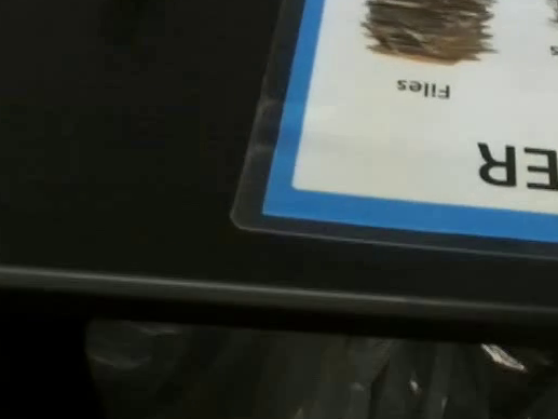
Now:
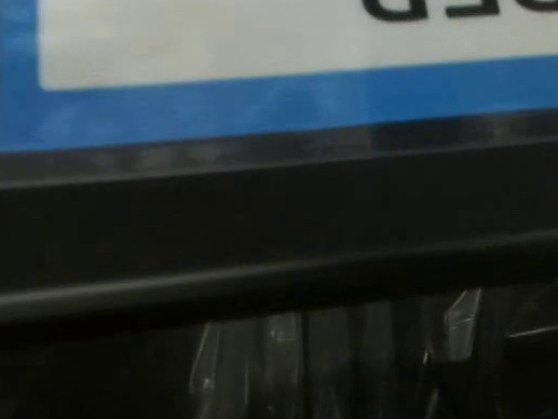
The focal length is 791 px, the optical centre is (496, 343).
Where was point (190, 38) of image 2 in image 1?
[378, 175]
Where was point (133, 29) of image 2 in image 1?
[347, 166]
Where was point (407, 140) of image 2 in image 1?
[492, 247]
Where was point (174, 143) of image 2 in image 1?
[359, 226]
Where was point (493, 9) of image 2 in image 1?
[555, 187]
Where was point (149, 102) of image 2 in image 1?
[349, 203]
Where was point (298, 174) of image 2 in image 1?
[425, 253]
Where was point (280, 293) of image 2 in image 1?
[400, 318]
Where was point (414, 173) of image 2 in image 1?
[493, 264]
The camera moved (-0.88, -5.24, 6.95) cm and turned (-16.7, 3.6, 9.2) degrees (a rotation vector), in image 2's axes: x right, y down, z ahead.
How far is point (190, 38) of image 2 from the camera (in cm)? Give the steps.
Match in image 1: (378, 175)
Lens distortion: small
Without the rotation = (378, 175) rotated by (16.7, -3.6, -9.2) degrees = (262, -64)
Disparity in y = -64 - 38 = -102 px
Pixels from centre = -64 - 343 = -407 px
Depth = (focal length * move down - pixels from centre * move ahead) / disparity = (791 * (-5.24) - (-407) * 6.95) / (-102) = (-4144.84 - (-2828.65)) / (-102) = -1316.19 / (-102) = 12.9 cm
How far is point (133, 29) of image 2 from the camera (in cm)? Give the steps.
Match in image 1: (347, 166)
Lens distortion: small
Without the rotation = (347, 166) rotated by (16.7, -3.6, -9.2) degrees = (224, -70)
Disparity in y = -70 - 29 = -99 px
Pixels from centre = -70 - 343 = -413 px
Depth = (focal length * move down - pixels from centre * move ahead) / disparity = (791 * (-5.24) - (-413) * 6.95) / (-99) = (-4144.84 - (-2870.35)) / (-99) = -1274.49 / (-99) = 12.9 cm
